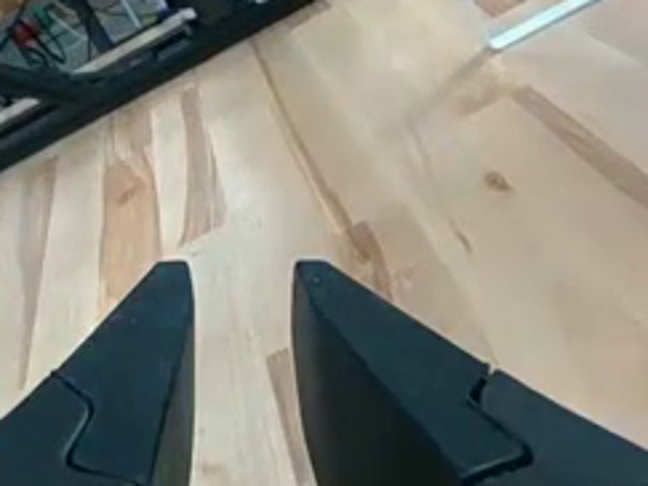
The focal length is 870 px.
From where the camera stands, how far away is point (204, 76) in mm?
722

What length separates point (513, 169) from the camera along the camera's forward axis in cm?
42.8

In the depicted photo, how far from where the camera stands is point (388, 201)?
1.476 feet

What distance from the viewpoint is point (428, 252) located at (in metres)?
0.405

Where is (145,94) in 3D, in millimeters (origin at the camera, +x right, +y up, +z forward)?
(-160, 132, 753)

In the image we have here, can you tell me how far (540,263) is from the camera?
0.369 m

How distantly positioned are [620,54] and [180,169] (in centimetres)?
28.3

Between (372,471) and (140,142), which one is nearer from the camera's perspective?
(372,471)

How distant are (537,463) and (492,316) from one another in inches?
11.63

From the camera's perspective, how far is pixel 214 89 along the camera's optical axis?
0.686m

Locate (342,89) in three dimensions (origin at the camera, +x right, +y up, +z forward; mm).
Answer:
(11, 103, 582)

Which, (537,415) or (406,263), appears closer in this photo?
(537,415)

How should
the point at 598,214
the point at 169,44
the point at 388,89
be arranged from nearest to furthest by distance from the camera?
the point at 598,214 → the point at 388,89 → the point at 169,44

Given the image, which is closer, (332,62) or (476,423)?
(476,423)

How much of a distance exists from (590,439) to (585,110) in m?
0.394

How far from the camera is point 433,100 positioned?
1.685 feet

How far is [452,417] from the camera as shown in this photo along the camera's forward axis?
7.1 centimetres

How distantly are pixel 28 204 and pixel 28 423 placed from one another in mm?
646

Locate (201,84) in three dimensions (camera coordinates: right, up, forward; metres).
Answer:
(-0.102, 0.131, 0.704)

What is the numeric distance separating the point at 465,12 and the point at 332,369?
538 mm

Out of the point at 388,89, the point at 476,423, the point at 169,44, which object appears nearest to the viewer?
the point at 476,423

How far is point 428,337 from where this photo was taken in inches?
3.41

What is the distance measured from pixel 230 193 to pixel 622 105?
223 millimetres
